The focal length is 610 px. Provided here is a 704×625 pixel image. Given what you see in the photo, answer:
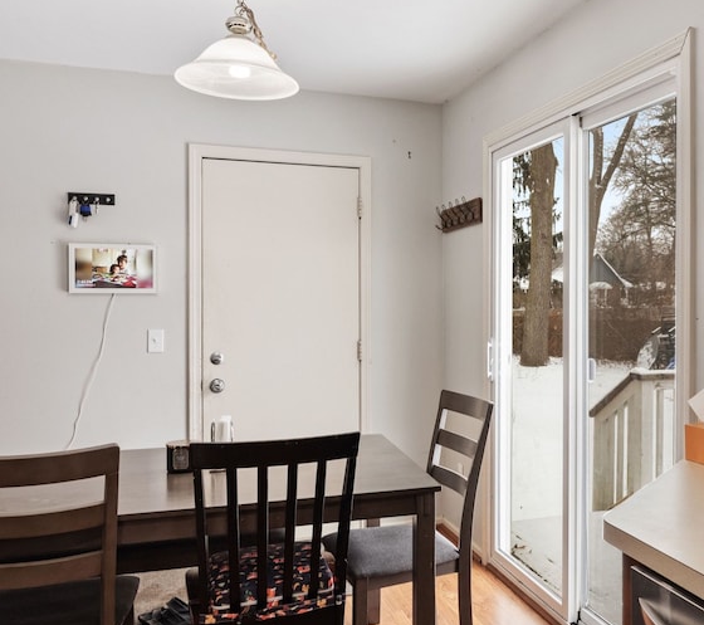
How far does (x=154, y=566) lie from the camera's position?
1.82 m

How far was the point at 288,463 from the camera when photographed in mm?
1509

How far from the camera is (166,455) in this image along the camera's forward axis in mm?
1987

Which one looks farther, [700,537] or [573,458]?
[573,458]

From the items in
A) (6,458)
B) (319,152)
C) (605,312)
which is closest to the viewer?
(6,458)

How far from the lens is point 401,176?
3543mm

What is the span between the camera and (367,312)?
137 inches

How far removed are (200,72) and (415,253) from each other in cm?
194

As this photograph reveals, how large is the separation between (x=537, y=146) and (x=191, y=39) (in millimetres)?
1625

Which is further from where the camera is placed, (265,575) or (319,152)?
(319,152)

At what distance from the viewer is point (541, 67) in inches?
102

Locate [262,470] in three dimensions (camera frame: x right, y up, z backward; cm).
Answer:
(-22, -39, -151)

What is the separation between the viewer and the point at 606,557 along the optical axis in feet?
7.62

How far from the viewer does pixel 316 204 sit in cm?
338

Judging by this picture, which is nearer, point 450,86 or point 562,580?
point 562,580

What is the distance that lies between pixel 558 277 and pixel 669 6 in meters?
1.07

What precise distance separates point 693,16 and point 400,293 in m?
2.04

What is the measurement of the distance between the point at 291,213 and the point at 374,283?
2.03 feet

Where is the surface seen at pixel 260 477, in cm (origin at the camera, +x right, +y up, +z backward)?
(-23, -41, -152)

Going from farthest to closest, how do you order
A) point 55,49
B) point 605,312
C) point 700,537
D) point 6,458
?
point 55,49
point 605,312
point 6,458
point 700,537

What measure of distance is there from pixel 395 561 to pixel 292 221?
193 cm

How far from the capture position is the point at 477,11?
7.89 feet

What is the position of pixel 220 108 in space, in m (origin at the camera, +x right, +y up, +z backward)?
(-0.70, 1.08, -3.22)
